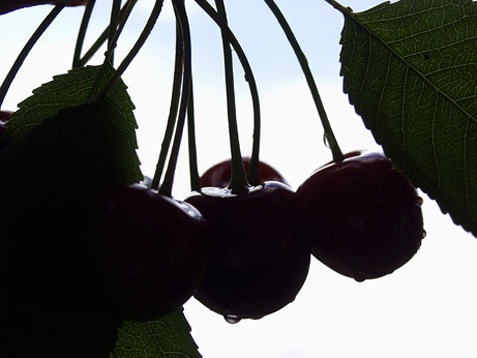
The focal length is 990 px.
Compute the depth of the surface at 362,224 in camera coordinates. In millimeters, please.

168 mm

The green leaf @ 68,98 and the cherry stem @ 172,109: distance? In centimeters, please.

2.1 cm

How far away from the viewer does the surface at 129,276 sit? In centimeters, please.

14.9 cm

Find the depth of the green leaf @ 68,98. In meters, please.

0.177 m

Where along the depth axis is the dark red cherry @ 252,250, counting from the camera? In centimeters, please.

16.3 cm

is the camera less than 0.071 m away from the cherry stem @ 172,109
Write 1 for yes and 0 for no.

0

